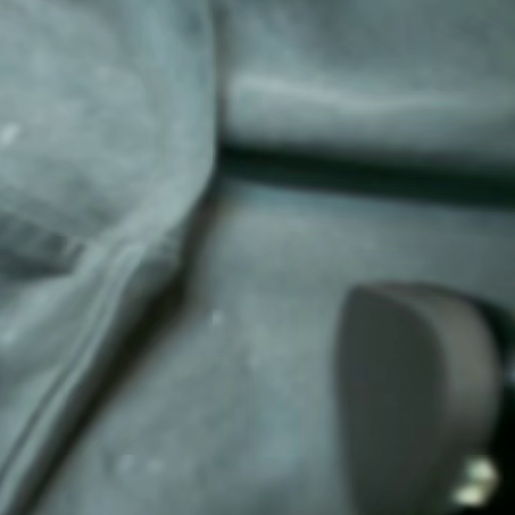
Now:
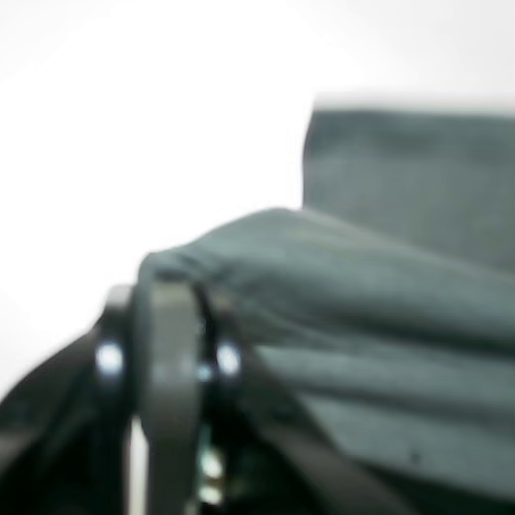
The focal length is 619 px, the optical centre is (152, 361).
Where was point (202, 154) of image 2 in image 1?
out of view
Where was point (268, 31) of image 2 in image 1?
out of view
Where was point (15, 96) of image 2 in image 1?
out of view
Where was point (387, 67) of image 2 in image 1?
out of view
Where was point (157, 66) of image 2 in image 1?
out of view
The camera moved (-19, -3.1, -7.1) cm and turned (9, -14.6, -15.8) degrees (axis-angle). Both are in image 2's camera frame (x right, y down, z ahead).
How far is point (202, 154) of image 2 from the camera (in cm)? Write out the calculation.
Match in image 1: out of view, so can't triangulate
Estimated depth: about 24.5 cm
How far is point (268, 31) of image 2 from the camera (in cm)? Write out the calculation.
Match in image 1: out of view, so can't triangulate
Estimated depth: about 24.9 cm
